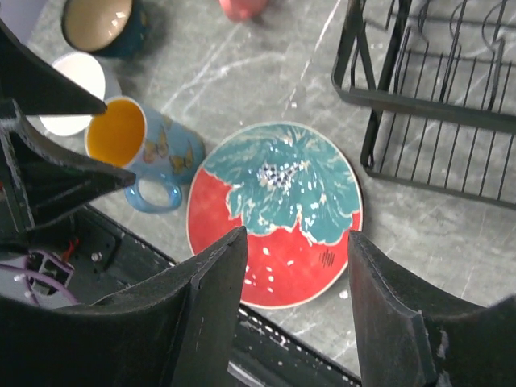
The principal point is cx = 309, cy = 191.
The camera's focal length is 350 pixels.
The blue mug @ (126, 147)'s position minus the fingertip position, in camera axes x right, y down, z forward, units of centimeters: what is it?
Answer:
(-21.4, -7.2, 26.7)
